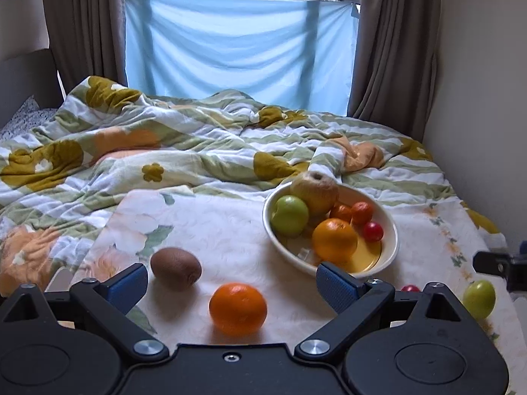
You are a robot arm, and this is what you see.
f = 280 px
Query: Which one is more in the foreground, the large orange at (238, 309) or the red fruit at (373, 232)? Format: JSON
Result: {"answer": "large orange"}
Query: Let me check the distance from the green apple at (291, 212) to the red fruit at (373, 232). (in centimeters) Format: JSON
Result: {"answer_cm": 12.8}
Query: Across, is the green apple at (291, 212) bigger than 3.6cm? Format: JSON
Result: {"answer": true}
